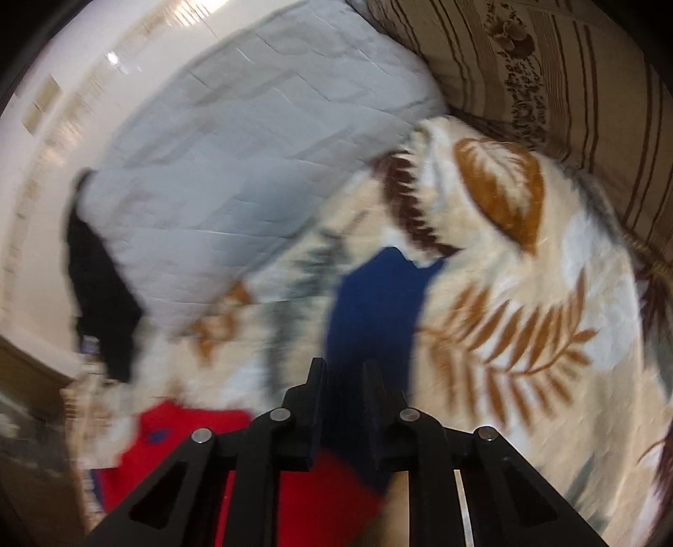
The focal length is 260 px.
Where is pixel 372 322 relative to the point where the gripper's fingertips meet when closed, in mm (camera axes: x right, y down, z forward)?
(26, -14, 91)

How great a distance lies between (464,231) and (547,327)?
11.8 cm

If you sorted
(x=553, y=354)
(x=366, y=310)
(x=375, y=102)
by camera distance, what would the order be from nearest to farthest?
(x=553, y=354)
(x=366, y=310)
(x=375, y=102)

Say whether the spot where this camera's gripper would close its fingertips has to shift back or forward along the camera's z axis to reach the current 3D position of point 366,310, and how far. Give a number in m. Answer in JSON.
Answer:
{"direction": "forward", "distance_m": 0.101}

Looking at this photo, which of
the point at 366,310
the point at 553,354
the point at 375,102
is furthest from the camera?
the point at 375,102

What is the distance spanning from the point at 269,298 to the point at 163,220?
0.18 meters

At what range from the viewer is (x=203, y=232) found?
27.1 cm

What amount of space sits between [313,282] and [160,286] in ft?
0.68

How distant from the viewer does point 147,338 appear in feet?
1.33

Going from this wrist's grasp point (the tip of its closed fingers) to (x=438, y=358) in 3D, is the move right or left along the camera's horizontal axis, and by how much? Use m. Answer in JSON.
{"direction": "right", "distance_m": 0.073}

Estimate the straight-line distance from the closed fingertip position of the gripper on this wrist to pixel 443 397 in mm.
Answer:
99

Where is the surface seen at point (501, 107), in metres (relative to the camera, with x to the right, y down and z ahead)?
(0.209, -0.246, 0.218)

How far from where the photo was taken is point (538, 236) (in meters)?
0.17

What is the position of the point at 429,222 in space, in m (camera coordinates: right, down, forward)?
(0.088, -0.074, 0.241)

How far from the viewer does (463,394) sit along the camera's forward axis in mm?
172

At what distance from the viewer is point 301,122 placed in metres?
0.26

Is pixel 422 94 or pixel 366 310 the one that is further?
pixel 422 94

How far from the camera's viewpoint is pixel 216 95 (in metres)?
0.24

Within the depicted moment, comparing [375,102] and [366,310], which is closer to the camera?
[366,310]

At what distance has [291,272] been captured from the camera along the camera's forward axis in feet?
0.91

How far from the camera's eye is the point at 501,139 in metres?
0.26

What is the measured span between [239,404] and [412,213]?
278 millimetres

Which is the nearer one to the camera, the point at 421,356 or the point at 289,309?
the point at 421,356

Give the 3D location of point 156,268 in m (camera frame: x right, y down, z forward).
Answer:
(-0.241, -0.037, 0.274)

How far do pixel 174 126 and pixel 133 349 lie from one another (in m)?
0.43

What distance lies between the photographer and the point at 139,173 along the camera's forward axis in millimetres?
252

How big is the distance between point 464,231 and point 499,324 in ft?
0.31
